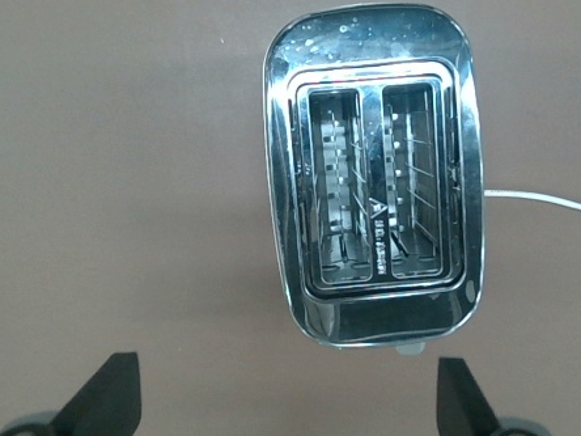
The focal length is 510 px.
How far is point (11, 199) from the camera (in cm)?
54.2
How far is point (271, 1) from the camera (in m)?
0.524
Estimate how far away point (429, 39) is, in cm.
35.0
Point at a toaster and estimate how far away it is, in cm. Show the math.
Position in the image: (372, 51)
Edges: (360, 4), (390, 343)
Span in the image = √((390 - 360)² + (343 - 4)²) = 340 px
Physical span ≈ 24.7 cm
Depth = focal length × physical span / span in the image = 510 × 24.7 / 340 = 37.0 cm
